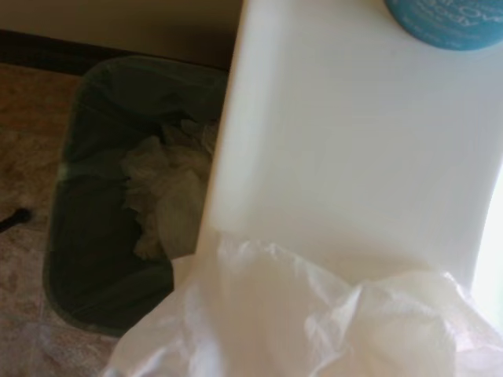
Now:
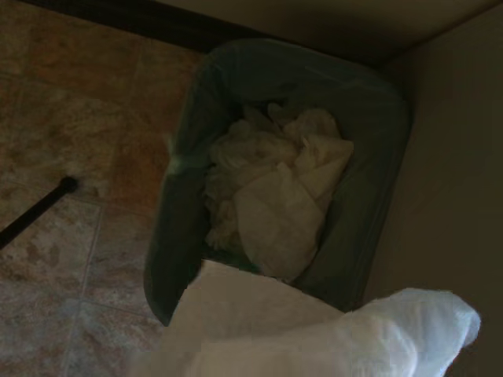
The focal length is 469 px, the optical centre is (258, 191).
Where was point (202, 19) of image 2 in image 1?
[123, 54]
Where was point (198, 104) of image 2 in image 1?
[83, 118]
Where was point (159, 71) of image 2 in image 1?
hidden
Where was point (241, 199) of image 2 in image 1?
[161, 209]
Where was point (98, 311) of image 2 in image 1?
[56, 333]
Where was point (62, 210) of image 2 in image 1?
[18, 240]
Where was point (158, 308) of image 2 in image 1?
[57, 302]
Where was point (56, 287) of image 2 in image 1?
[16, 313]
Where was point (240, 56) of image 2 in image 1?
[113, 72]
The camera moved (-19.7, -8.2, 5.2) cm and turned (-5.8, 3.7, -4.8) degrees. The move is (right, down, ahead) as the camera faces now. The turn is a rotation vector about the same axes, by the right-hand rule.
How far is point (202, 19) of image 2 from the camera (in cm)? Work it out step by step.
Same point in image 1: (123, 54)
Lens distortion: small
Without the rotation = (123, 54) rotated by (5.8, -3.7, 4.8) degrees = (99, -16)
Shift in x = 99 − 202 = -103 px
Pixels from centre = 99 − 258 = -159 px
Depth = (focal length × move right − pixels from centre × move ahead) / shift = (469 × (-19.7) − (-159) × 5.2) / (-103) = (-9239.3 − (-826.8)) / (-103) = -8412.5 / (-103) = 81.7 cm
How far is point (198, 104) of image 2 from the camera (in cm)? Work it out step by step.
Same point in image 1: (83, 118)
Lens distortion: small
Without the rotation = (83, 118) rotated by (5.8, -3.7, 4.8) degrees = (52, 49)
Shift in x = 52 − 198 = -146 px
Pixels from centre = 52 − 258 = -206 px
Depth = (focal length × move right − pixels from centre × move ahead) / shift = (469 × (-19.7) − (-206) × 5.2) / (-146) = (-9239.3 − (-1071.2)) / (-146) = -8168.1 / (-146) = 55.9 cm
